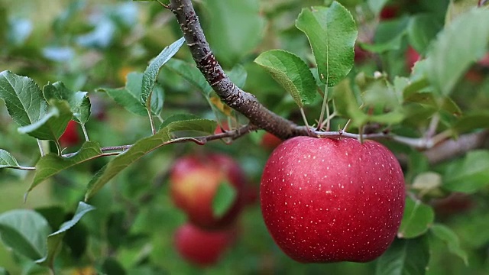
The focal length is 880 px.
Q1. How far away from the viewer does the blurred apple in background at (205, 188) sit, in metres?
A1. I'd say 0.889 m.

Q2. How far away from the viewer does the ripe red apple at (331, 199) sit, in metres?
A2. I'd say 0.454 m.

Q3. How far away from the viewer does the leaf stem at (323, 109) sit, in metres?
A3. I'd say 0.466 m.

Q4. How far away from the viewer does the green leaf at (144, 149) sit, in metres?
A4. I'd say 0.441 m.

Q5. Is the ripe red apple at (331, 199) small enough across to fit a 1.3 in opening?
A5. No.

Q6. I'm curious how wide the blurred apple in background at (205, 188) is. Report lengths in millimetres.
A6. Probably around 74 mm.

